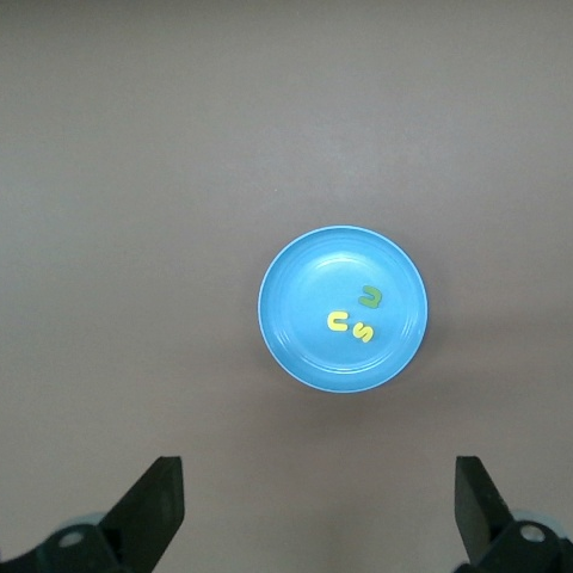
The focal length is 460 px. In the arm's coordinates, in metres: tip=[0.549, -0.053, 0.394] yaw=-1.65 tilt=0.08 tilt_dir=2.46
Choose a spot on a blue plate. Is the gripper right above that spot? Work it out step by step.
Blue plate: at (342, 297)
Where the gripper would land: (355, 294)
Offset right in the picture ≈ -0.017 m
Offset up in the picture ≈ -0.004 m
Picture right, in the arm's axes = (cos(yaw), sin(yaw)) = (cos(-1.65), sin(-1.65)) = (-0.079, -0.997)
Picture up, in the arm's axes = (-sin(yaw), cos(yaw)) = (0.997, -0.079)
Move = offset right * picture right + offset up * picture up = -0.017 * (-0.079, -0.997) + (-0.004) * (0.997, -0.079) = (-0.003, 0.017) m
Goal = tip + move = (0.549, -0.053) + (-0.003, 0.017) = (0.546, -0.036) m
Distance to move = sqrt((-0.003)^2 + 0.017^2) = 0.017 m
Lined up (within 0.02 m)? 0.017 < 0.02, so yes
